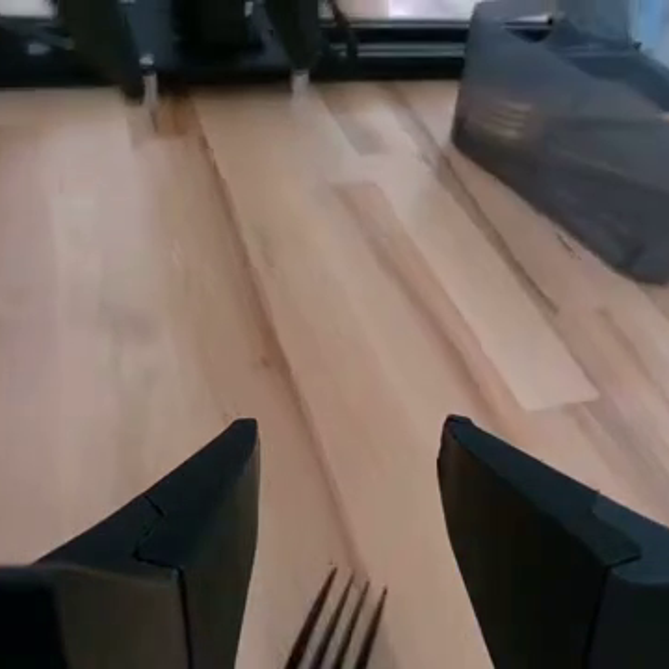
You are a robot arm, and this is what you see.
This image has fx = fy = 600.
does the dark fork fall within 30 centimeters of gripper tips Answer: Yes
